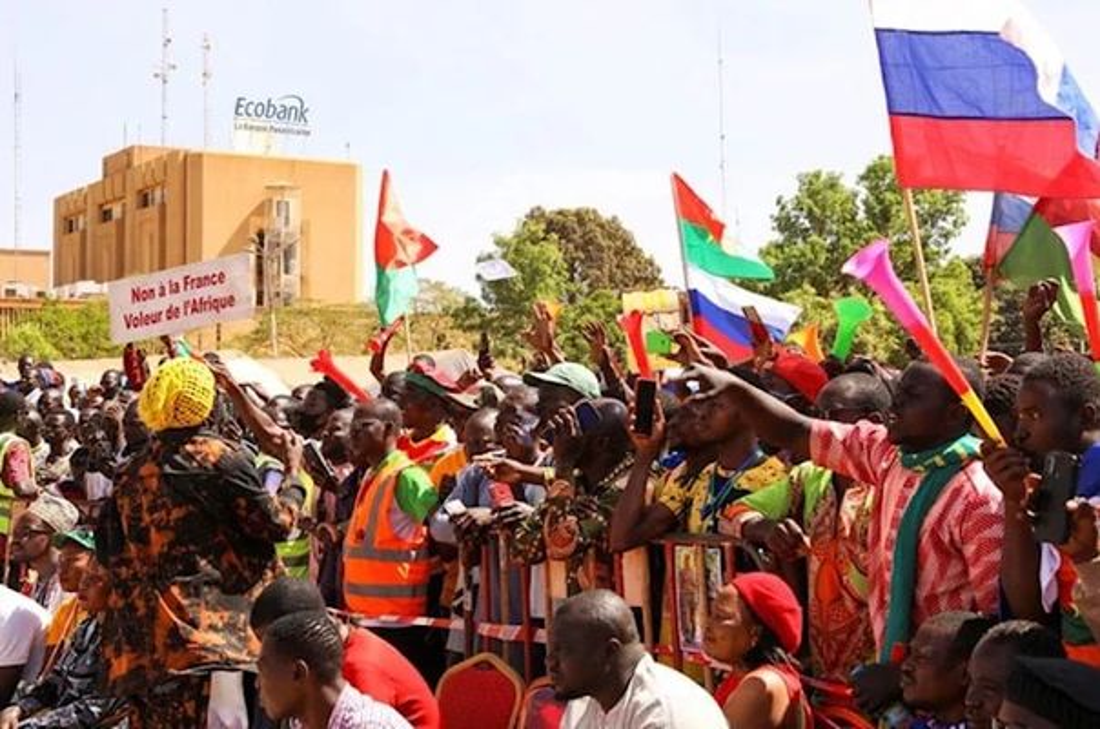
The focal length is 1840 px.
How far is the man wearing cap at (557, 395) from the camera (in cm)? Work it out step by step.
Edge pixels: (536, 406), (598, 379)
Real size ≈ 28.8 cm
Size in pixels = √((598 − 536)² + (406 − 379)²) = 68 px
Distance = focal length × real size ÷ size in pixels = 1840 × 28.8 ÷ 68 = 779.3 cm
